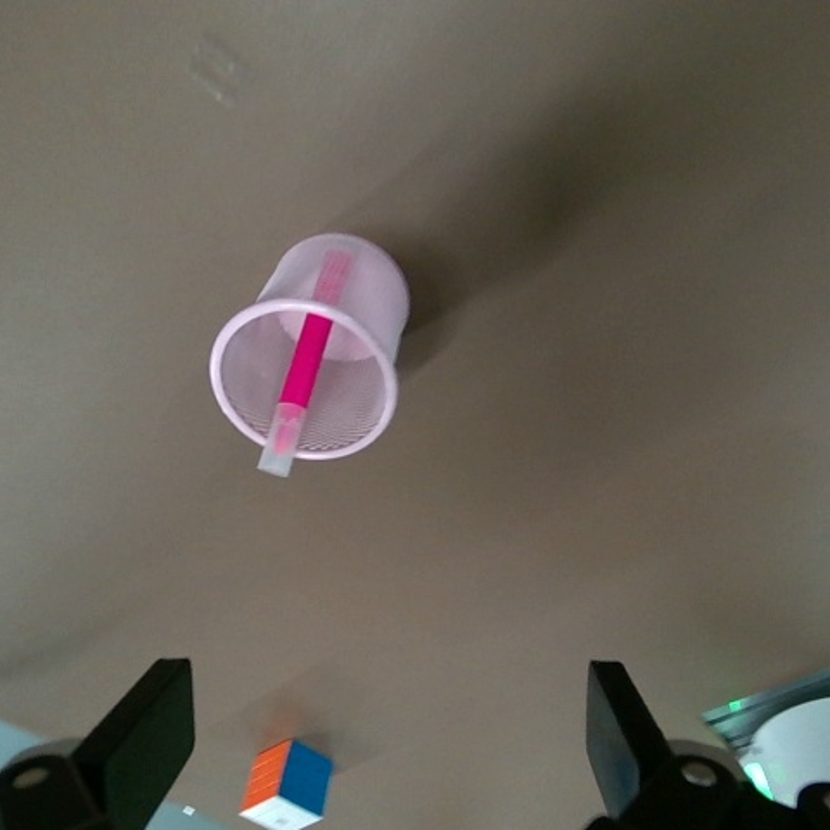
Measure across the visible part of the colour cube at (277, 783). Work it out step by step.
True size ≈ 8.2 cm
Edge pixels: (250, 778), (328, 794)
Size in pixels = √((328 - 250)² + (794 - 778)²) = 80 px
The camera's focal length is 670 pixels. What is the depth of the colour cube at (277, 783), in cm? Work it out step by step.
Depth = focal length × true size / size in pixels = 670 × 8.2 / 80 = 68.7 cm
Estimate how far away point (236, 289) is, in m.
0.395
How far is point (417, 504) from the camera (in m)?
0.486
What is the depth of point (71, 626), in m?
0.595
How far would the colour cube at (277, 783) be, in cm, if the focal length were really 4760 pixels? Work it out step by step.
Depth = focal length × true size / size in pixels = 4760 × 8.2 / 80 = 487.9 cm
